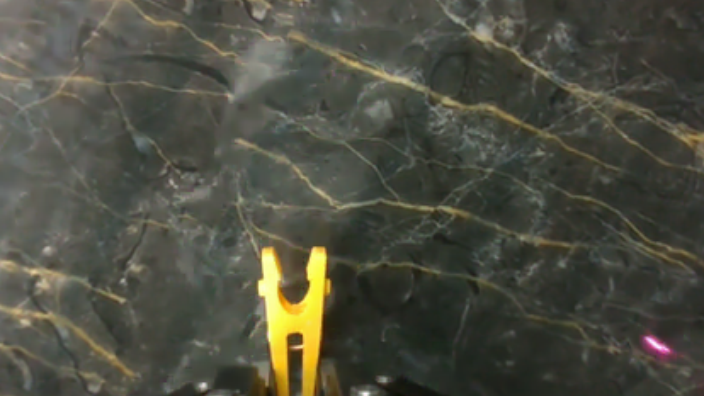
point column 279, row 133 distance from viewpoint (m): 0.26
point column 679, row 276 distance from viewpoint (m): 0.29
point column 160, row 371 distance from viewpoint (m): 0.28
